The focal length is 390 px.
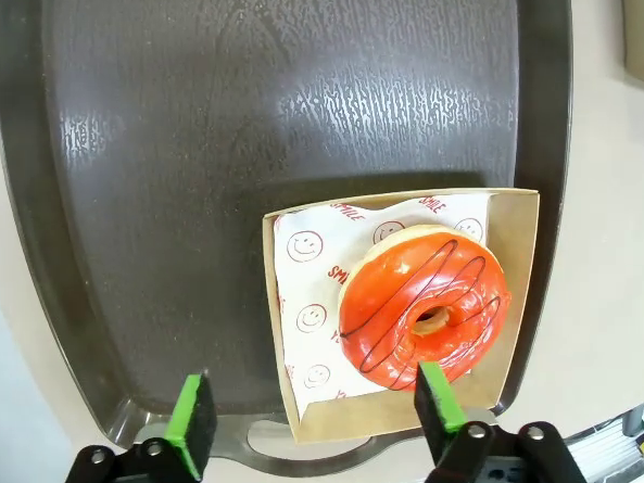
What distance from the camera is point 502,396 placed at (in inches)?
9.42

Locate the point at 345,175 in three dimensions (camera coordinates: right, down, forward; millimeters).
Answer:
(12, -33, 193)

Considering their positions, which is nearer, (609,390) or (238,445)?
(238,445)

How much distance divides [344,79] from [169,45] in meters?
0.086

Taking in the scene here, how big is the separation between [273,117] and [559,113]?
5.67 inches

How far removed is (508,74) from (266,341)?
203 millimetres

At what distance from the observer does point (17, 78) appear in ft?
0.465

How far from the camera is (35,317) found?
209 millimetres

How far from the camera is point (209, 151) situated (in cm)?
18.3

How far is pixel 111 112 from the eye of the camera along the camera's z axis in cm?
16.9

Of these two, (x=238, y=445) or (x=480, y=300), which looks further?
(x=238, y=445)

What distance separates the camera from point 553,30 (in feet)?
0.508

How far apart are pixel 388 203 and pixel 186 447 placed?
0.127 metres

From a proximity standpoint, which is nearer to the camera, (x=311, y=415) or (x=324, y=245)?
(x=324, y=245)

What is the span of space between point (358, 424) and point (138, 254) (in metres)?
0.161

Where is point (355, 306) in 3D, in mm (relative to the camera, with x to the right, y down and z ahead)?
(16, 31, 183)

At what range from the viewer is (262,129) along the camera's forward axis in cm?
18.1

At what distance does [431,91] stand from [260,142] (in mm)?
88

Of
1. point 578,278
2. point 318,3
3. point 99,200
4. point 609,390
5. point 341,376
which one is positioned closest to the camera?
point 318,3

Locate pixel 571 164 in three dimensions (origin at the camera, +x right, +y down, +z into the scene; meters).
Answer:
(0.153, -0.049, 0.206)

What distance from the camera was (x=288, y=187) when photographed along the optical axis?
19.3 centimetres

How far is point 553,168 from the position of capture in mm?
180

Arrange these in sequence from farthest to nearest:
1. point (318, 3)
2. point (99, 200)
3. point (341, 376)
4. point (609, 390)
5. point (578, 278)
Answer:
point (609, 390) → point (578, 278) → point (341, 376) → point (99, 200) → point (318, 3)
